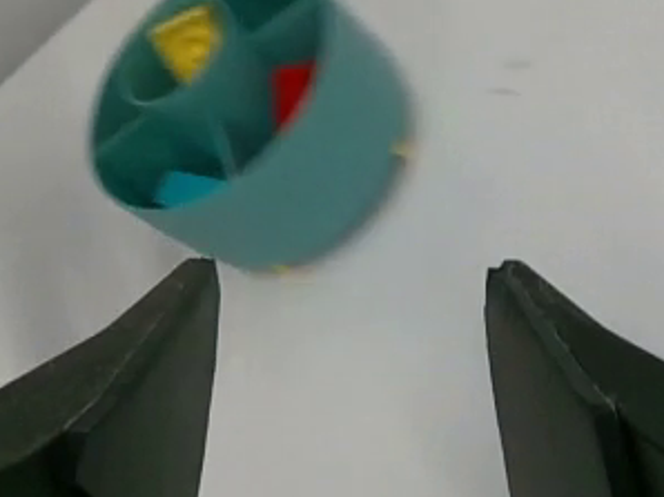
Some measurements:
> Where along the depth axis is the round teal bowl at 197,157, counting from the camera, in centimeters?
45.1 cm
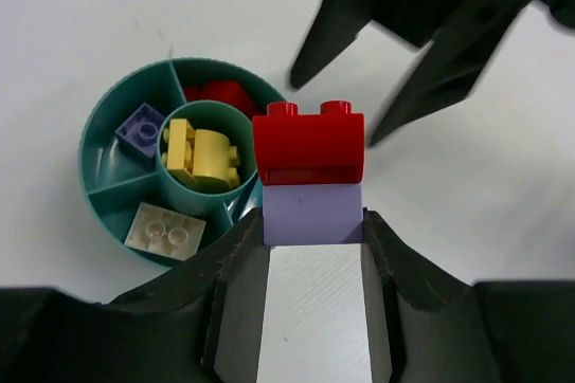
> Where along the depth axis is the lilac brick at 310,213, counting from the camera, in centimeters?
13.0 cm
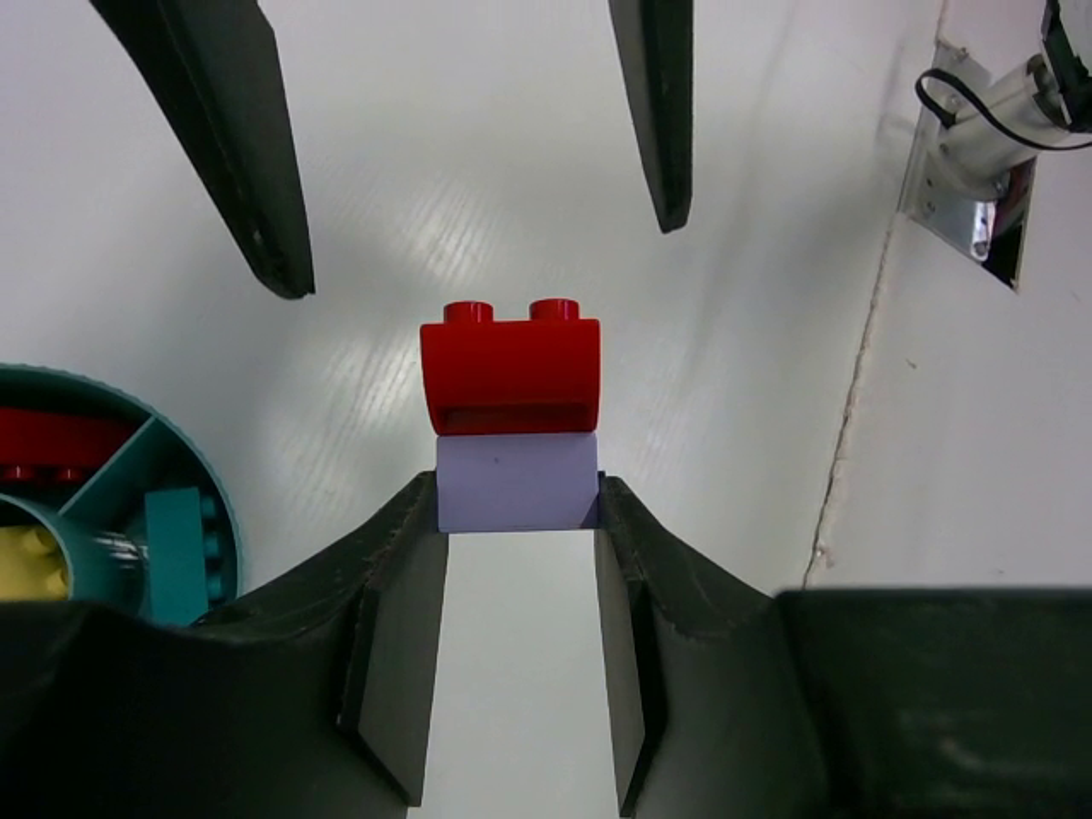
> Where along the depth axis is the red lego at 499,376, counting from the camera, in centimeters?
12.0 cm
